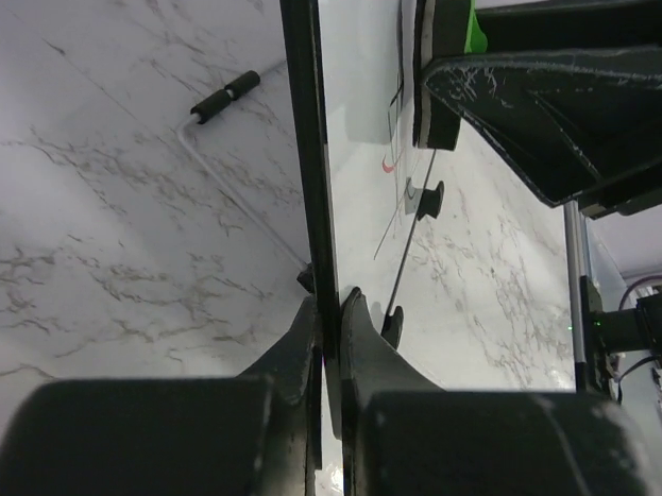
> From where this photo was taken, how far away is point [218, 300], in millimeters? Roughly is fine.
212mm
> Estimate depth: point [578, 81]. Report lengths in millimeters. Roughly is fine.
143mm
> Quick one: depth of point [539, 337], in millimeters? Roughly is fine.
497mm
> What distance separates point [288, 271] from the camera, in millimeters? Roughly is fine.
250mm
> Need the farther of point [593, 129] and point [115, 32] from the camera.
point [115, 32]
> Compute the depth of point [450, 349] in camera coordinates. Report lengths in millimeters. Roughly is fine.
351mm
